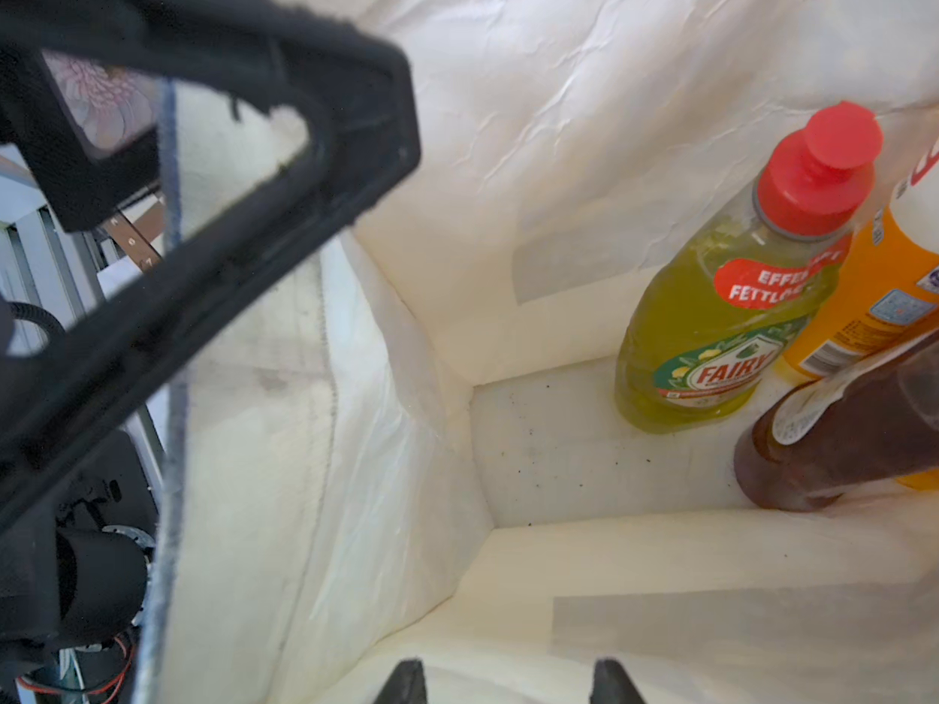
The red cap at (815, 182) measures 2.9 cm across.
